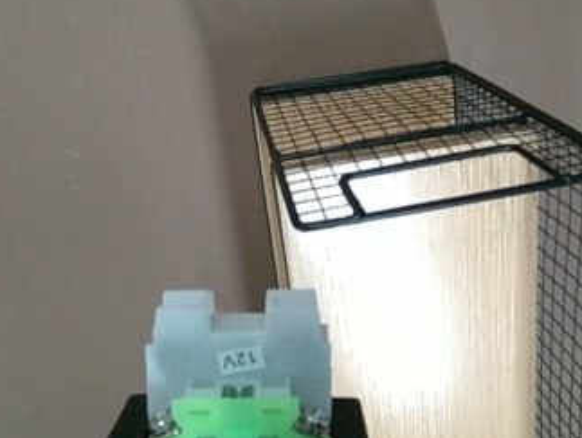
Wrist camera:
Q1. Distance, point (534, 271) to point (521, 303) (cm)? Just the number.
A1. 2.3

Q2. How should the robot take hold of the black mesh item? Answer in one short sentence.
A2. Grip it gently by its thicker black frame rather than the thin mesh.

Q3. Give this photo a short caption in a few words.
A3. Gripper near a black wire mesh frame

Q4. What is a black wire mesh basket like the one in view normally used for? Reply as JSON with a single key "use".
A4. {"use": "holding or storing items"}

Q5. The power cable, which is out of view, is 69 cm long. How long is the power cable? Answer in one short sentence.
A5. The power cable is 69 cm long.

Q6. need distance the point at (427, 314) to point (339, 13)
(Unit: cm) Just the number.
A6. 23.2

